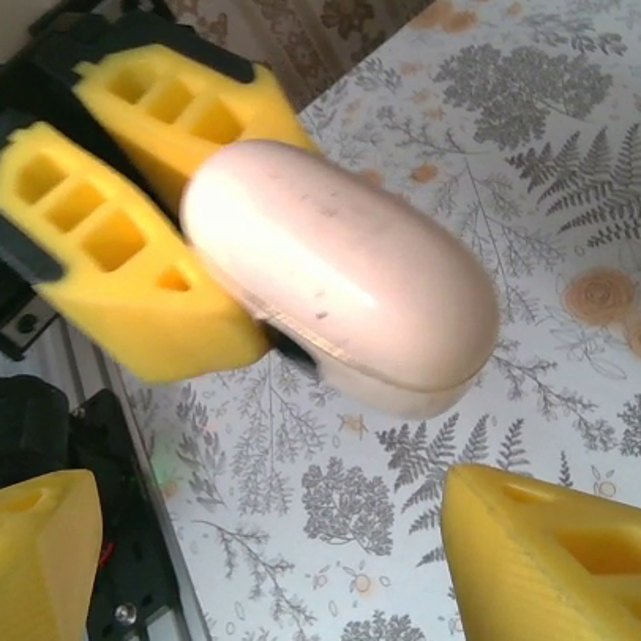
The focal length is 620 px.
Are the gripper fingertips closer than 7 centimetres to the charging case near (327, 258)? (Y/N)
Y
